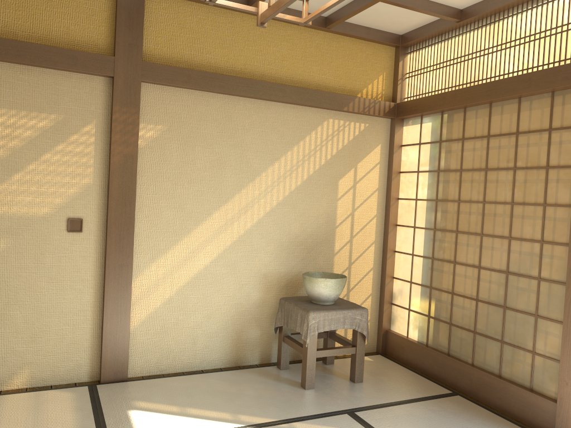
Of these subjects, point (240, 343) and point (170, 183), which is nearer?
point (170, 183)

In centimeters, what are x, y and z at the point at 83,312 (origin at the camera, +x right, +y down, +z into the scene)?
(-147, 72, 360)

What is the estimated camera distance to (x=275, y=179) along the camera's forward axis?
4196 mm

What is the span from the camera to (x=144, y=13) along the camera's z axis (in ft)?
12.0

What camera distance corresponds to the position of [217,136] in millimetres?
3953

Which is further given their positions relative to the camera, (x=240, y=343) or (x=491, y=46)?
(x=240, y=343)

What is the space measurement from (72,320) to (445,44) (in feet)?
12.1

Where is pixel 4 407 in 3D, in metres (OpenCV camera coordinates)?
(-1.78, 1.22, 3.13)

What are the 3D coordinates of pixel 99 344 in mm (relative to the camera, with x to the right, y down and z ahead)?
(-1376, 964, 3660)

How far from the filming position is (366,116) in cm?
456

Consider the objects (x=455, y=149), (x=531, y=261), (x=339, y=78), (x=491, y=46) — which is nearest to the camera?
(x=531, y=261)

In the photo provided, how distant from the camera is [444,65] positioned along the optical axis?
4195 millimetres

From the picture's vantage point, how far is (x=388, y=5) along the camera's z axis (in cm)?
393

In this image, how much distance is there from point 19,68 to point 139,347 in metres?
2.16

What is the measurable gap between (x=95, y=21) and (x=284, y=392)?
300 cm

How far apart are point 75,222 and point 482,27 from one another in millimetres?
3399

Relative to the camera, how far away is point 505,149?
3601 millimetres

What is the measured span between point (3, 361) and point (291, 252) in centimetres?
229

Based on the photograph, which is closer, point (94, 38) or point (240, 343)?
point (94, 38)

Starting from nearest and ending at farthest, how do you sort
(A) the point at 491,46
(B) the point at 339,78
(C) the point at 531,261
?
(C) the point at 531,261 → (A) the point at 491,46 → (B) the point at 339,78

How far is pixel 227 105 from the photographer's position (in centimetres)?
398

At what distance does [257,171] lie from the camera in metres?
4.12

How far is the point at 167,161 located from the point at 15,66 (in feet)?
3.87
